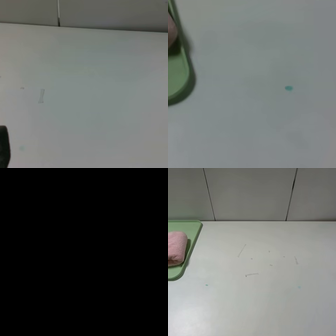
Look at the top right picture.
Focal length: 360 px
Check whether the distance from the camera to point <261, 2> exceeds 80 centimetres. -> No
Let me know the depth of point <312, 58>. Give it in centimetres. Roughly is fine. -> 40 centimetres
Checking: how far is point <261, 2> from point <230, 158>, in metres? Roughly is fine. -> 0.20 metres
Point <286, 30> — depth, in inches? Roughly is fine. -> 17 inches
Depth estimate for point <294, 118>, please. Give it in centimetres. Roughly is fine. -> 36 centimetres
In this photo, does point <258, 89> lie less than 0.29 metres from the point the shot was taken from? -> No
